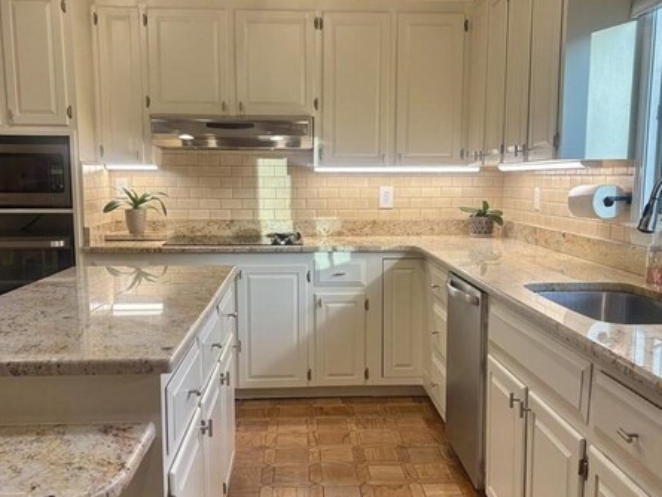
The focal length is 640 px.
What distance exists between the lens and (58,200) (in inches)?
141

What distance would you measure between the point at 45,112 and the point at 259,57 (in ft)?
4.09

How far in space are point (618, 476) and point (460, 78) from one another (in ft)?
9.86

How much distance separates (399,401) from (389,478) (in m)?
1.04

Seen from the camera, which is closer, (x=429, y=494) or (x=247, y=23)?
(x=429, y=494)

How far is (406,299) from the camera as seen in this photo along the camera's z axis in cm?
371

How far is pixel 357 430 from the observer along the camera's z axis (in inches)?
130

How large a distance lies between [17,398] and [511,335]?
1.49 meters

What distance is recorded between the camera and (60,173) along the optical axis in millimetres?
3567

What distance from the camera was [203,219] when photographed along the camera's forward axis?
419 centimetres

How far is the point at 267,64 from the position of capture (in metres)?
3.85

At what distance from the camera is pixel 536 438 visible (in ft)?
6.18

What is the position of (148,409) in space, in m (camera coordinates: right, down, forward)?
(-0.38, 0.34, 1.31)

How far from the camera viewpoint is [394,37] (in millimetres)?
3903

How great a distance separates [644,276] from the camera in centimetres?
236

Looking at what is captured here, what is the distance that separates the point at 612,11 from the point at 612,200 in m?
0.73

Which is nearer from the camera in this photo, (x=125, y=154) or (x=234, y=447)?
(x=234, y=447)

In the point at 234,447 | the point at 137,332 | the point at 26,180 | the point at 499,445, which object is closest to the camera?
the point at 137,332

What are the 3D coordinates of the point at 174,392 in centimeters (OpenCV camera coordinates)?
(-36, 33, 145)

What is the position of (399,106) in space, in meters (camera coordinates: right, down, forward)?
(0.42, -0.87, 3.94)

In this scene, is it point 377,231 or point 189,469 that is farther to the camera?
point 377,231

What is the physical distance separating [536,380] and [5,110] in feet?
10.4

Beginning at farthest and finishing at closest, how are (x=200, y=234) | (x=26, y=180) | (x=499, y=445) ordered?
(x=200, y=234), (x=26, y=180), (x=499, y=445)
